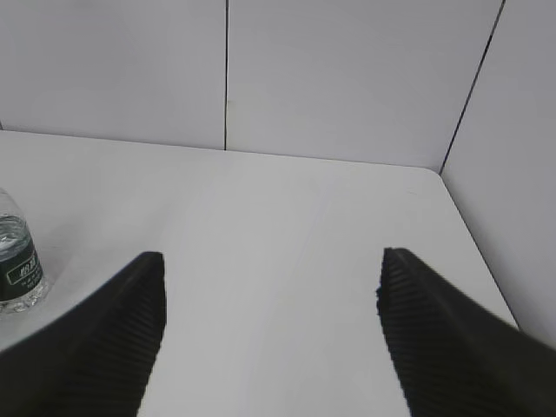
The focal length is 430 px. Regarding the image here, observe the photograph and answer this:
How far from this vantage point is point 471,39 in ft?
2.188

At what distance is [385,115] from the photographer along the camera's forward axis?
743 millimetres

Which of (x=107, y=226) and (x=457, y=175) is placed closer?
(x=107, y=226)

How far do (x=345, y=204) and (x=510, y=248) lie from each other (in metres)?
0.232

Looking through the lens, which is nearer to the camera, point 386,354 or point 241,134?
point 386,354

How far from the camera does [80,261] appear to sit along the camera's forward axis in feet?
1.716

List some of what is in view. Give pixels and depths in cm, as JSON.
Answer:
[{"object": "bottle", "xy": [17, 260], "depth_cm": 41.7}]

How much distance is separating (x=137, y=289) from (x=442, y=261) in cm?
55.3

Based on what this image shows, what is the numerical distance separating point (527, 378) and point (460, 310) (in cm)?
2.3

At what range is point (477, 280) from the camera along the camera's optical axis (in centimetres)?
56.0

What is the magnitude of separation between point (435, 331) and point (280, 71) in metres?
0.659

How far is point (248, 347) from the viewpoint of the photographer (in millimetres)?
447

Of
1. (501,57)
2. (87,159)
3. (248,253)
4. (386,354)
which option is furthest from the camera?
(87,159)

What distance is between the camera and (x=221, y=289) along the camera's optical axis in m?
0.506

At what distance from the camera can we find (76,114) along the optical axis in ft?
2.507

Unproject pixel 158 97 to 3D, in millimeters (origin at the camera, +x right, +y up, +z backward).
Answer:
(-211, 164, -740)

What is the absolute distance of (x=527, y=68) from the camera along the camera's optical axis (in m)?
0.562

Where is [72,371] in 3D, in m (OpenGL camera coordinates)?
(-0.033, -0.028, -0.068)
